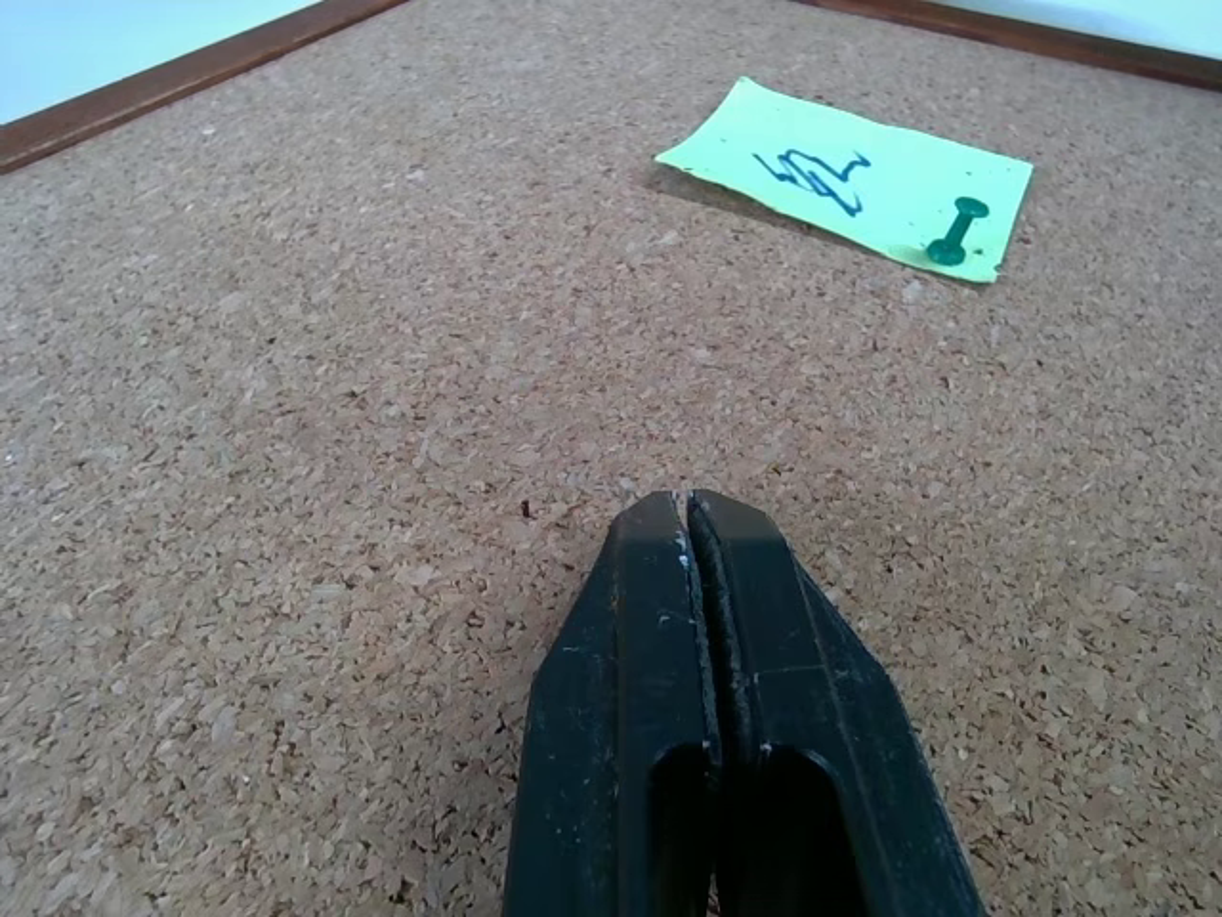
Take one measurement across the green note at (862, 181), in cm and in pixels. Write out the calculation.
Physical span: about 7.7 cm
Edges: (695, 132), (1011, 226)
Apparent span = sqrt((1011 - 695)^2 + (226 - 132)^2) = 330 px
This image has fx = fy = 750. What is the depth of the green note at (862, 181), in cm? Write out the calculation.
Depth = focal length * physical span / apparent span = 750 * 7.7 / 330 = 17.5 cm
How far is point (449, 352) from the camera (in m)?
0.133
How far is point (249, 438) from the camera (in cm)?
11.9
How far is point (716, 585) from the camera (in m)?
0.078
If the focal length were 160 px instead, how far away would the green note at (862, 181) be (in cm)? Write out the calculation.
Depth = focal length * physical span / apparent span = 160 * 7.7 / 330 = 3.7 cm
